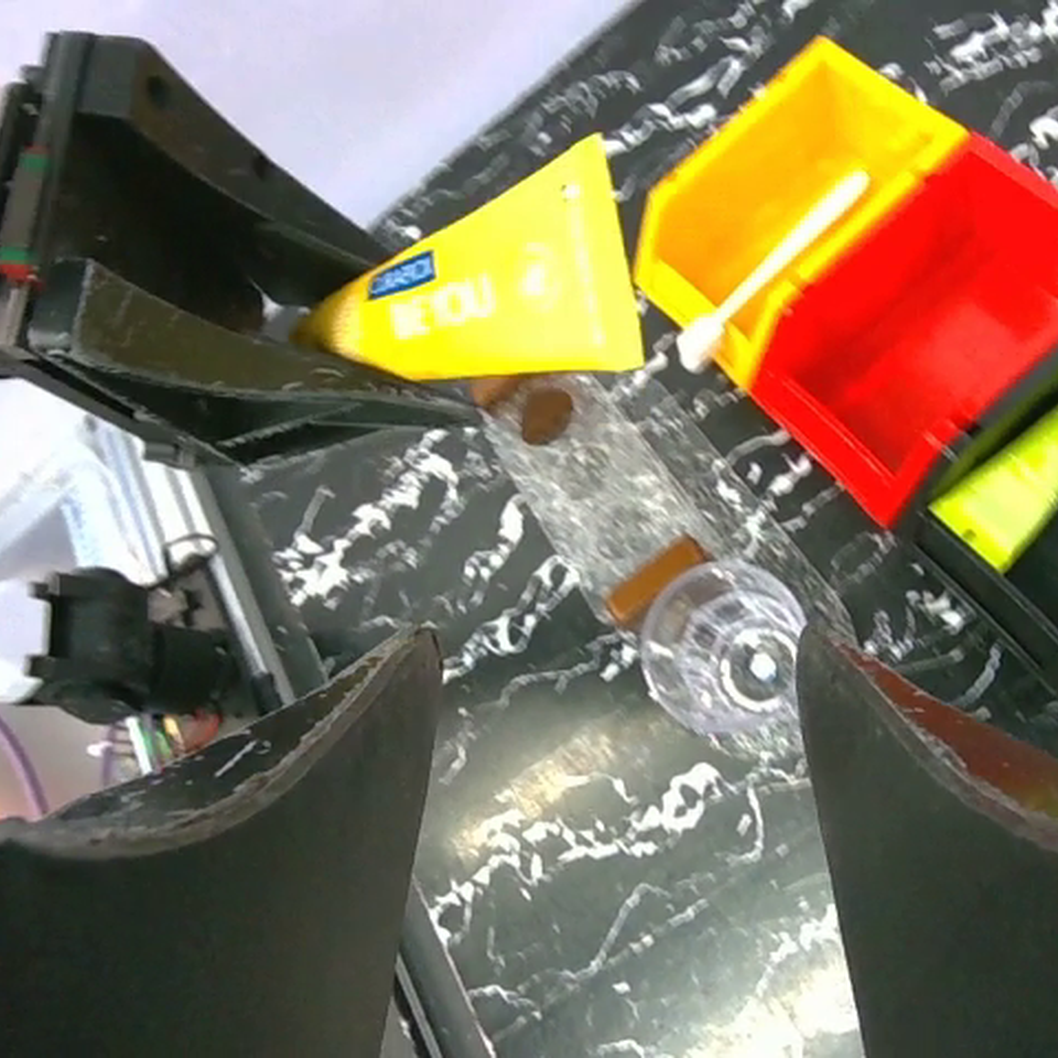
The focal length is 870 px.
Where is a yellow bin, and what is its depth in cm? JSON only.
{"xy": [827, 120], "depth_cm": 56.0}
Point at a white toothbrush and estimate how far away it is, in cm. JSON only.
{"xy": [699, 340], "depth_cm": 51.6}
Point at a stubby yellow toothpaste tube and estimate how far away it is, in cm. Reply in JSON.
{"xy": [523, 287], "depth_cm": 18.9}
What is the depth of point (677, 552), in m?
0.454
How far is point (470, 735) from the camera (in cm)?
56.0
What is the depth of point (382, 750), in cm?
11.2
